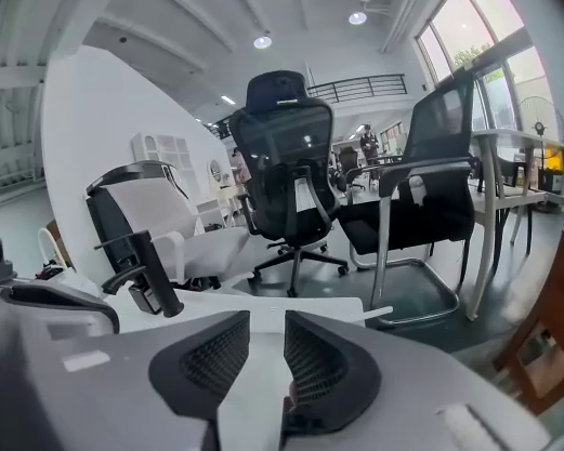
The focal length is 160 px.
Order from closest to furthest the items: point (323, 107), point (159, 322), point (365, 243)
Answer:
point (159, 322)
point (365, 243)
point (323, 107)

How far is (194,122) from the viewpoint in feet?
10.293

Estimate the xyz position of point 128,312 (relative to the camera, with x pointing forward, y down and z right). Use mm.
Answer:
(264, 209, -365)

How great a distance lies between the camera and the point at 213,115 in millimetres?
4767

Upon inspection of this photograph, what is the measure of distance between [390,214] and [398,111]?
591.7 cm

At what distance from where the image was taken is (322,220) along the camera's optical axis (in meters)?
0.804

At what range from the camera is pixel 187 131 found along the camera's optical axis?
2.878 m

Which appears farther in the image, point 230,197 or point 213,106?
point 213,106

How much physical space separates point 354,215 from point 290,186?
12.53 inches

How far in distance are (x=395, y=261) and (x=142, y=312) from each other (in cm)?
129.0

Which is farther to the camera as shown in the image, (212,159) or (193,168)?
(212,159)

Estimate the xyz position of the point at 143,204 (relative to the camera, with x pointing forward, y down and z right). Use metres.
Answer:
(0.669, -0.112, -0.707)

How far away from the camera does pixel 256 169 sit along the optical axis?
0.744 metres

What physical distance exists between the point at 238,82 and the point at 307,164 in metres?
5.921

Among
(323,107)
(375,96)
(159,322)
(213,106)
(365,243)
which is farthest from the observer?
(213,106)

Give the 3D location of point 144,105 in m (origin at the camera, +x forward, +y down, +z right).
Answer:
(1.874, -2.118, -2.296)

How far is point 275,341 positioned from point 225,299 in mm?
147

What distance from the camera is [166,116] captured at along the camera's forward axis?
2.345m

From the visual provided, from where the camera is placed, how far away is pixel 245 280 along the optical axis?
113.6 cm

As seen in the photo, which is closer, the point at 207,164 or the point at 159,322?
the point at 159,322

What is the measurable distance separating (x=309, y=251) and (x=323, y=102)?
0.882 metres

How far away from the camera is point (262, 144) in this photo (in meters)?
0.692

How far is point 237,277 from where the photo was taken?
1050mm
